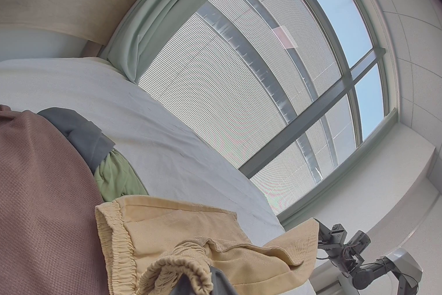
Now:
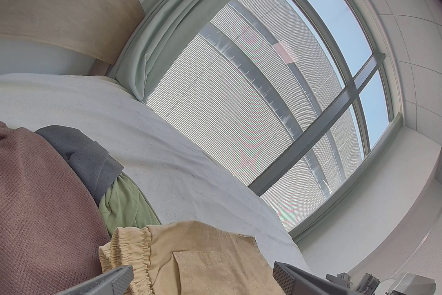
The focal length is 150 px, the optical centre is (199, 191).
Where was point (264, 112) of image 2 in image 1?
[256, 96]
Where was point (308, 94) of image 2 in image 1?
[302, 81]
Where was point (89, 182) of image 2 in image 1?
[86, 155]
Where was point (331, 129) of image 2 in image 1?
[326, 117]
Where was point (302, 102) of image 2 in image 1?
[296, 89]
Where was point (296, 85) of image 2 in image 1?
[291, 71]
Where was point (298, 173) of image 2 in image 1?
[290, 158]
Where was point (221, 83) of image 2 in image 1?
[215, 65]
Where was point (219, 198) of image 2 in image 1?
[206, 176]
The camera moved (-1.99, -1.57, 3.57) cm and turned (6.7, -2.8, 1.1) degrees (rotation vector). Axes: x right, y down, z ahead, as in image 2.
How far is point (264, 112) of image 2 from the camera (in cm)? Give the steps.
Same point in image 1: (256, 96)
Lens distortion: too large to triangulate
Depth ~ 111.9 cm
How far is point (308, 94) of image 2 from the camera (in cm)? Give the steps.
Same point in image 1: (302, 81)
Lens distortion: too large to triangulate
Depth ~ 104.3 cm
